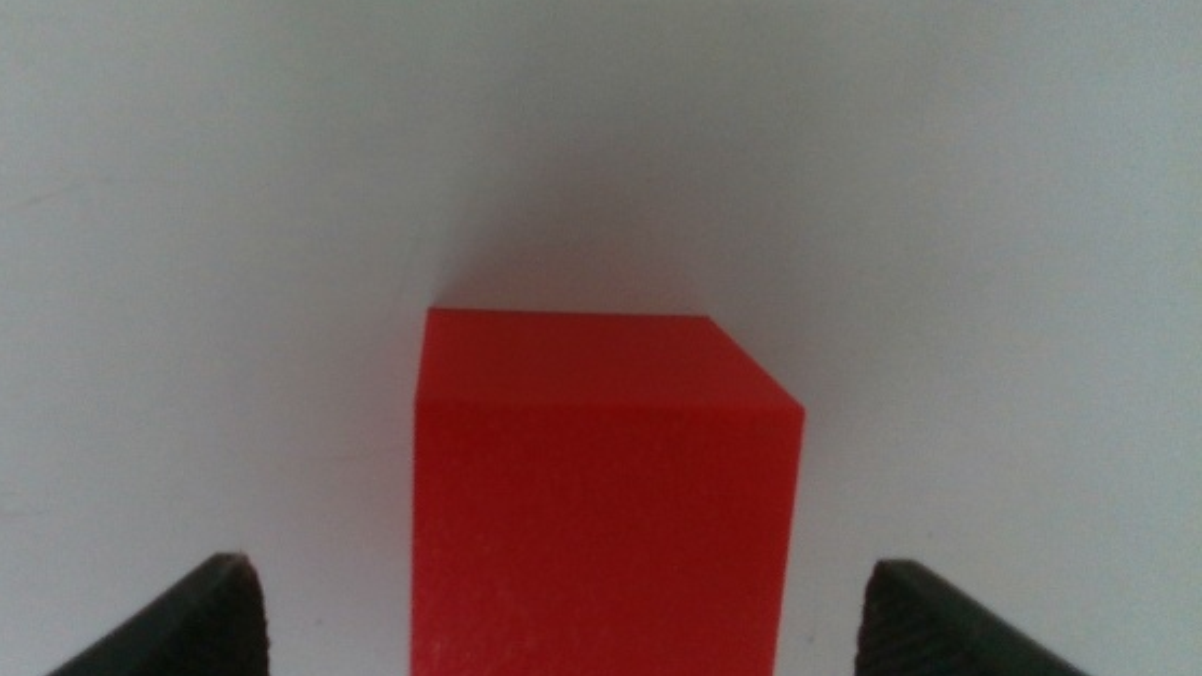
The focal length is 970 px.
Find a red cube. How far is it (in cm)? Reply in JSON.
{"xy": [601, 528], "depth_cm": 11.8}
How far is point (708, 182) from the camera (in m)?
0.156
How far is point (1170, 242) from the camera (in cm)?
16.1
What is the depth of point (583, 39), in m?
0.150
